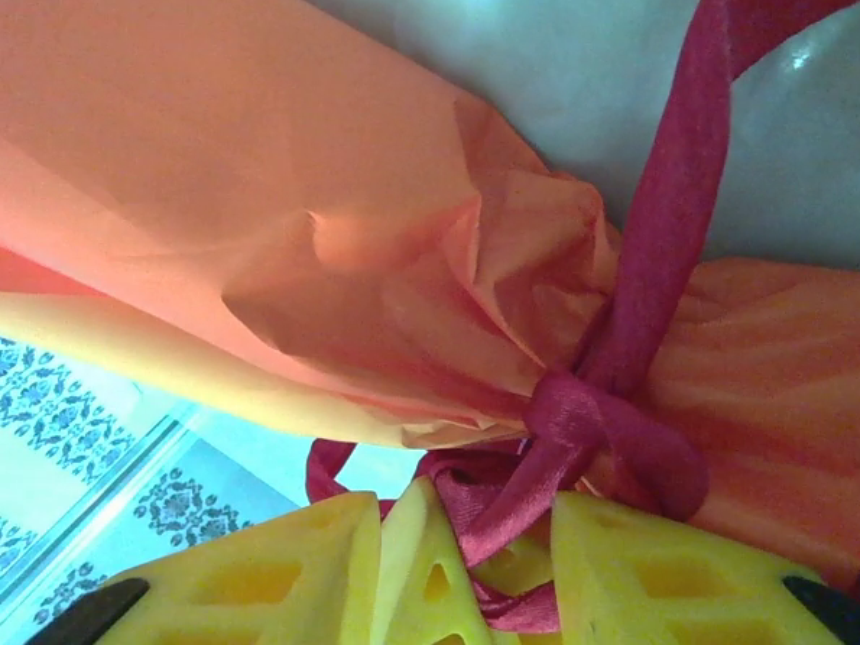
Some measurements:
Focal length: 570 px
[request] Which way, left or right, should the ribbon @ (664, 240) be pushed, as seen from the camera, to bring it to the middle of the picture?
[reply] left
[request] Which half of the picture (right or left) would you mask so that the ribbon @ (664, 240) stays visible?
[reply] left
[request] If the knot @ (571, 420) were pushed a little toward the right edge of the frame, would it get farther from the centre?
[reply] yes
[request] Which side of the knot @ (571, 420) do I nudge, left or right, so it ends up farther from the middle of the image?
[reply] left
